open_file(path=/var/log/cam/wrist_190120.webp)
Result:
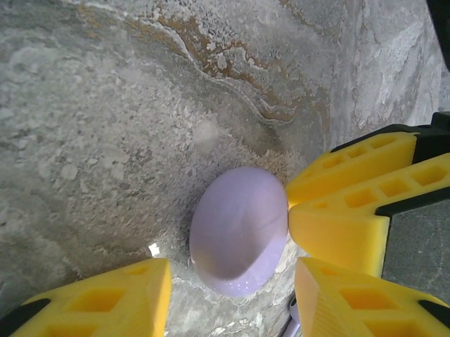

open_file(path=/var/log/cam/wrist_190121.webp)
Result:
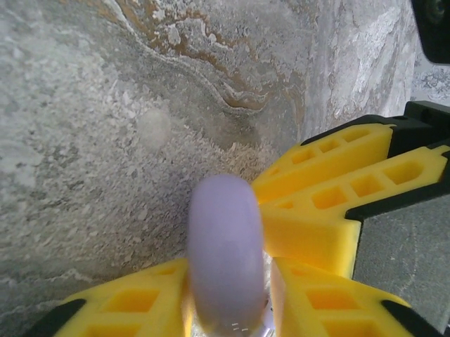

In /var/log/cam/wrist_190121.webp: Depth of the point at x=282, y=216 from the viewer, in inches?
Around 3.6 inches.
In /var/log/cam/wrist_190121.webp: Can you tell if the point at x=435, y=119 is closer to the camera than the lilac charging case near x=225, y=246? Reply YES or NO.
NO
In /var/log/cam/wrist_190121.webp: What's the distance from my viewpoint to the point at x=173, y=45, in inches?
The camera is 3.3 inches from the point at x=173, y=45.
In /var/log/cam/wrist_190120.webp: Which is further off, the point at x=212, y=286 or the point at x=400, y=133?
It would be the point at x=400, y=133.
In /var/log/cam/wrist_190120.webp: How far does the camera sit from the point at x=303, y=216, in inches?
It's about 4.2 inches away.
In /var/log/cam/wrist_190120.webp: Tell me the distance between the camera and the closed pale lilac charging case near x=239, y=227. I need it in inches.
Around 3.7 inches.
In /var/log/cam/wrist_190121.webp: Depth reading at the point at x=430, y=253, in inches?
The camera is 3.0 inches from the point at x=430, y=253.
